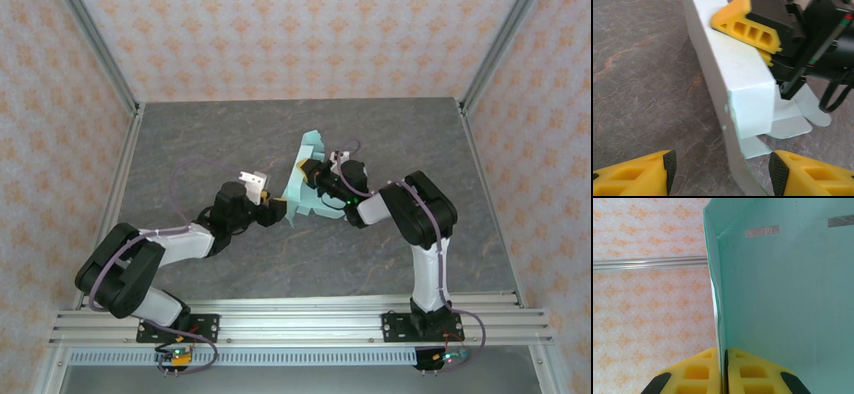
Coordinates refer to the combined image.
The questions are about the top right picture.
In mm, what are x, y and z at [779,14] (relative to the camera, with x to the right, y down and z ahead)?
(46, -66, 124)

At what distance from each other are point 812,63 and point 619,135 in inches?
7.64

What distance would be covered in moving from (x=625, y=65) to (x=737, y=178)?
7.65 inches

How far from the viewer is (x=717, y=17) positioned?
0.140 m

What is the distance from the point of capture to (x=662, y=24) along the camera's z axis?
276mm

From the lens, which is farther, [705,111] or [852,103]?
[852,103]

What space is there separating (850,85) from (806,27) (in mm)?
82

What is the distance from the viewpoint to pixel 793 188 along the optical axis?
2.57 inches

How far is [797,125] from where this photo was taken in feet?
0.801

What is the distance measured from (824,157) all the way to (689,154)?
0.192 meters

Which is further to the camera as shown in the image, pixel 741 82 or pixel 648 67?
pixel 648 67

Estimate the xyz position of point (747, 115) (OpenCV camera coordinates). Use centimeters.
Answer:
(2.0, 1.3, 12.2)

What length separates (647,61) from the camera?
0.223 m

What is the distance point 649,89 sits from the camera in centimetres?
20.0

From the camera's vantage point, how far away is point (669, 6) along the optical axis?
1.022 feet

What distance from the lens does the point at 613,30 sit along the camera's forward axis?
233mm

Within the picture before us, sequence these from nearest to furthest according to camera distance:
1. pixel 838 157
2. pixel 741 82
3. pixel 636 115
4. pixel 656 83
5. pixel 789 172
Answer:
1. pixel 789 172
2. pixel 741 82
3. pixel 636 115
4. pixel 656 83
5. pixel 838 157
